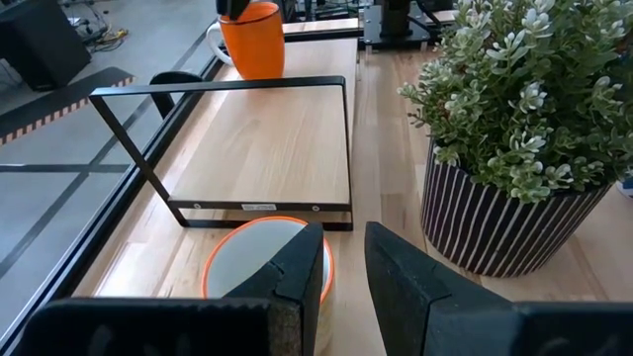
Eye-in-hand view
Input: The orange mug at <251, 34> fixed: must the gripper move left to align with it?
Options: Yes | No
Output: Yes
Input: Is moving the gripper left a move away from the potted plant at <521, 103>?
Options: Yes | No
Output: Yes
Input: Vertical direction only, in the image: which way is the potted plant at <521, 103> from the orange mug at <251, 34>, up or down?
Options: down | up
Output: down
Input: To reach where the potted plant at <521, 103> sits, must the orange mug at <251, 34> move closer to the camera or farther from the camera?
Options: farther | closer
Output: closer
